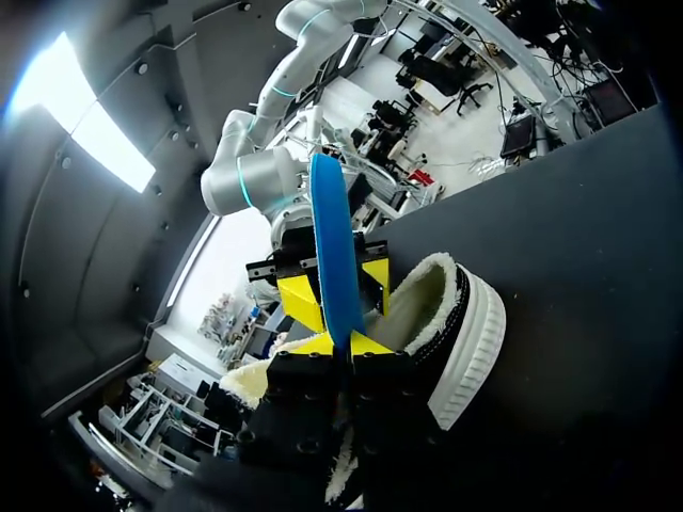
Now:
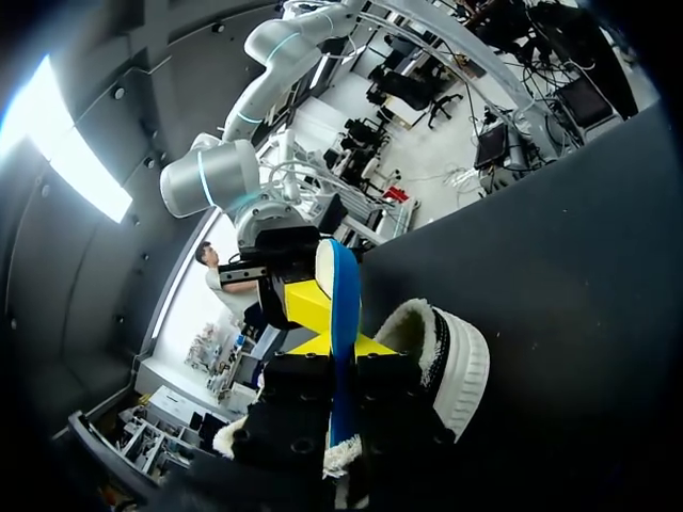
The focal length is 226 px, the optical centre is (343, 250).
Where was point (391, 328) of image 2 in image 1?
[410, 283]
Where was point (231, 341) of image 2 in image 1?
[245, 313]
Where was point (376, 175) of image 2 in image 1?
[402, 157]
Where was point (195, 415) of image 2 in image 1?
[203, 384]
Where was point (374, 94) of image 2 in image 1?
[403, 77]
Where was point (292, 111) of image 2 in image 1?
[320, 89]
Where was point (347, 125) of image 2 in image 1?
[375, 106]
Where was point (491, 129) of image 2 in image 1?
[519, 120]
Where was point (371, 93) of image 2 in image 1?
[401, 76]
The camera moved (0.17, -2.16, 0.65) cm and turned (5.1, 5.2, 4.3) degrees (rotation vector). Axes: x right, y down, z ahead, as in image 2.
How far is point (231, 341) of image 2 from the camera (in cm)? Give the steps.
Same point in image 1: (245, 313)
Lens distortion: too large to triangulate
Depth ≈ 362.1 cm
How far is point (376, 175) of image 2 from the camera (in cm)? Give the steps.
Same point in image 1: (402, 157)
Lens distortion: too large to triangulate
Depth ≈ 318.3 cm
